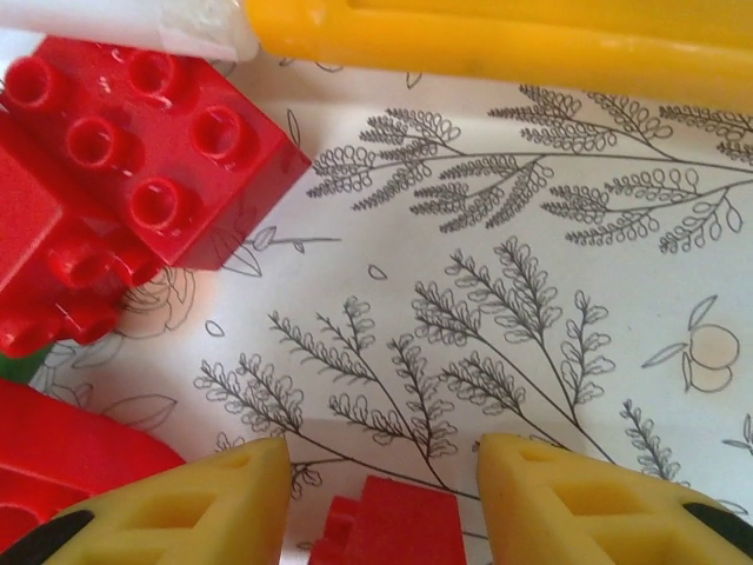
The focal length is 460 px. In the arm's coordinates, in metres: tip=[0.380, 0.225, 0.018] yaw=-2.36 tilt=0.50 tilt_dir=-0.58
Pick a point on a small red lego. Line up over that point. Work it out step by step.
Small red lego: at (394, 527)
Going straight down, the gripper lands at: (387, 452)
Gap right in the image ≈ 0.003 m
Gap up in the image ≈ -0.008 m
Image right, in the arm's axes = (cos(yaw), sin(yaw)) = (cos(-2.36), sin(-2.36)) = (-0.710, -0.704)
Image up, in the arm's axes = (-sin(yaw), cos(yaw)) = (0.704, -0.710)
Move = gap right × image right + gap up × image up = 0.003 × (-0.710, -0.704) + (-0.008) × (0.704, -0.710) = (-0.008, 0.004) m
Goal = tip + move = (0.380, 0.225) + (-0.008, 0.004) = (0.372, 0.229) m
Length of the move = √((-0.008)² + 0.004²) = 0.009 m
Already lined up (within 0.02 m)? 0.009 < 0.02, so yes
